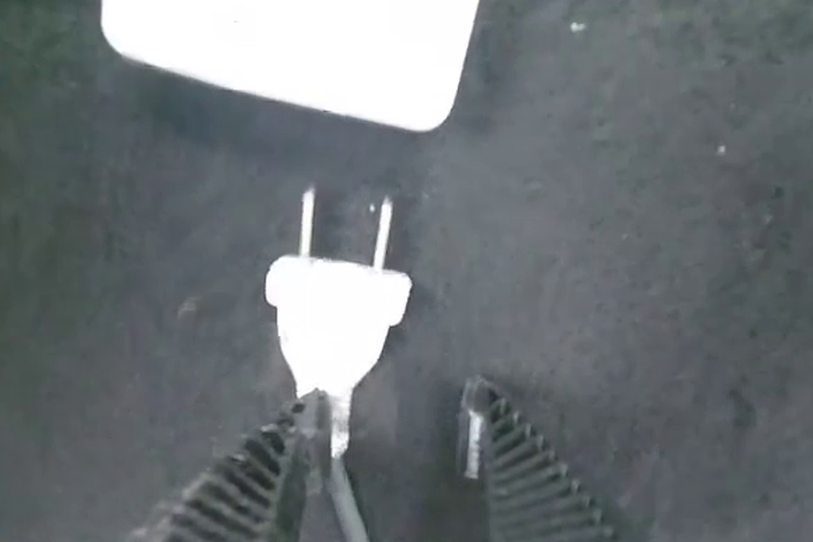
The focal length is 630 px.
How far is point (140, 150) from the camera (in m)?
0.107
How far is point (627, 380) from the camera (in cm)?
12.2
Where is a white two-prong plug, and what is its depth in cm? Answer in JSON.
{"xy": [339, 307], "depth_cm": 11.5}
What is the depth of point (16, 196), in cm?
11.0
